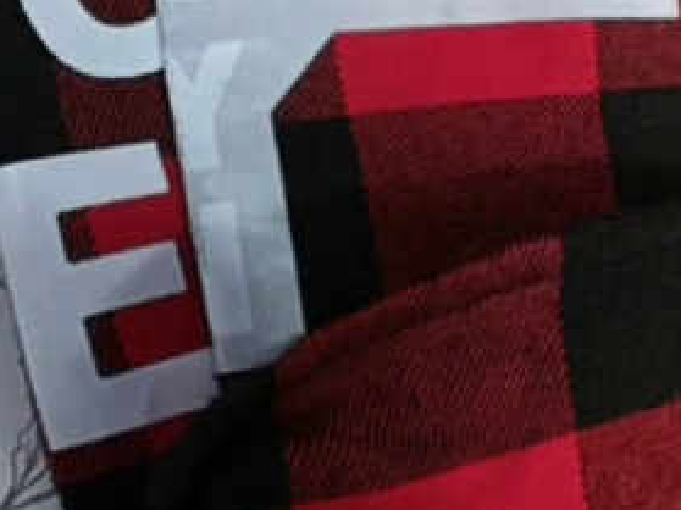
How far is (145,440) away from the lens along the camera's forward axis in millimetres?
102

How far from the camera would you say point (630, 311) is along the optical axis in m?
0.107

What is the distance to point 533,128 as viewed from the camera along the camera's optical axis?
11.7 cm

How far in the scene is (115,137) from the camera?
0.104 m

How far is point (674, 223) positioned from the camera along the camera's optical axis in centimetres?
10.9

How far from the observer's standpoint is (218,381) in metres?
0.105

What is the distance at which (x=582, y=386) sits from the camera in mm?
105

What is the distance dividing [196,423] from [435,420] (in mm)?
29

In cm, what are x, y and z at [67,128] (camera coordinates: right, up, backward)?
(-3.4, 1.6, -10.0)

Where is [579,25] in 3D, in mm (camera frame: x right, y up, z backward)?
(35, 33, -114)

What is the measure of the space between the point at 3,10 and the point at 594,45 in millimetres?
81

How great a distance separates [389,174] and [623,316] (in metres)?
0.037

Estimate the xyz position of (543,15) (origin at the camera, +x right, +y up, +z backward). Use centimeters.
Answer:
(3.0, 3.4, -11.5)

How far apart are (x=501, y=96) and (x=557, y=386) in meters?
0.042

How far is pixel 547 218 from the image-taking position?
0.382ft

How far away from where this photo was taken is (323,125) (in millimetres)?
110

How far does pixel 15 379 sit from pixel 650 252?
87 mm

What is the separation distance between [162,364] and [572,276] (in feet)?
0.175
